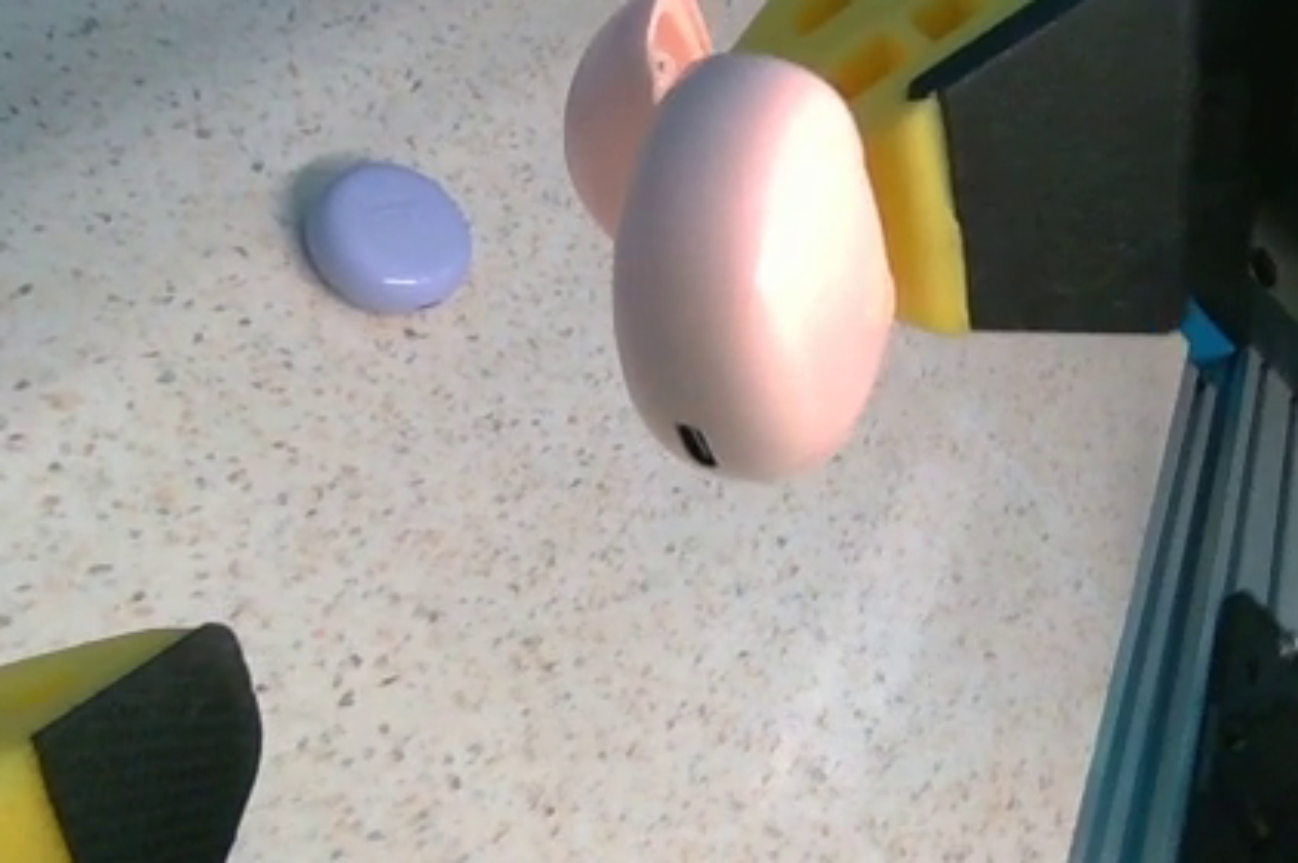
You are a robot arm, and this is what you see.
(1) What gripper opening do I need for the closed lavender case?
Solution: Around 48 millimeters across.
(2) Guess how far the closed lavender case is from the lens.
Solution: The closed lavender case sits about 353 millimeters away.
